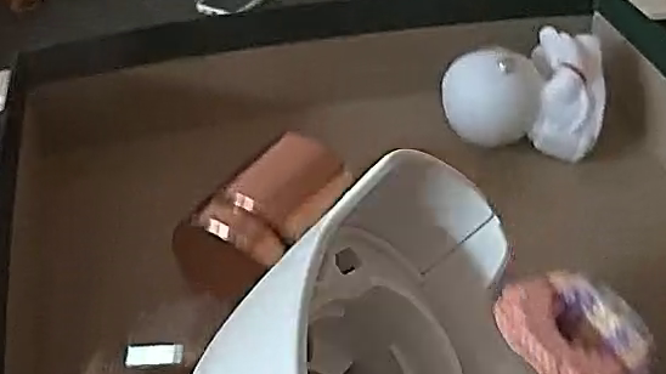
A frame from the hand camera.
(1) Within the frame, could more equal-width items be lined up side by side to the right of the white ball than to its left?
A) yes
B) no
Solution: B
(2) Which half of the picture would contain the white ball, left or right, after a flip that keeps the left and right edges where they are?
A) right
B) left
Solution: A
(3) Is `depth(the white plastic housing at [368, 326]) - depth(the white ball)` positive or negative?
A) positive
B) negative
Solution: B
